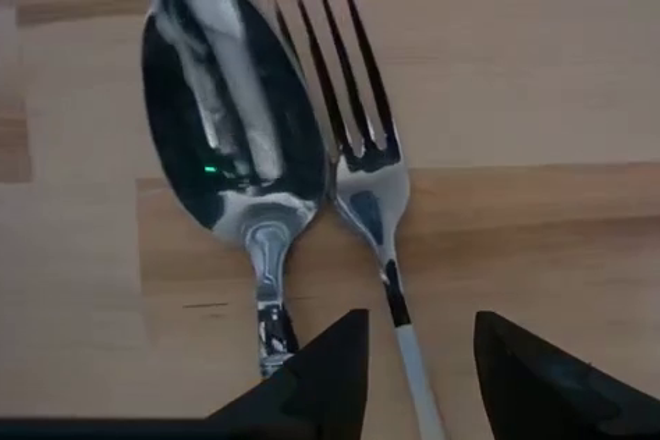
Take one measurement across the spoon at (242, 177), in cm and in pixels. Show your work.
True size ≈ 3.5 cm
Edges: (180, 199), (325, 149)
Size in pixels = √((325 - 180)² + (199 - 149)²) = 153 px
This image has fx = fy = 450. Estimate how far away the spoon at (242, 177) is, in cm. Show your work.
Depth = focal length · true size / size in pixels = 450 · 3.5 / 153 = 10.3 cm
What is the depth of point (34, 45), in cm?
10.9
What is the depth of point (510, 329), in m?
0.09
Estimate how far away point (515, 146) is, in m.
0.11
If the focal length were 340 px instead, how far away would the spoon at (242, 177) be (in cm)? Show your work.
Depth = focal length · true size / size in pixels = 340 · 3.5 / 153 = 7.8 cm
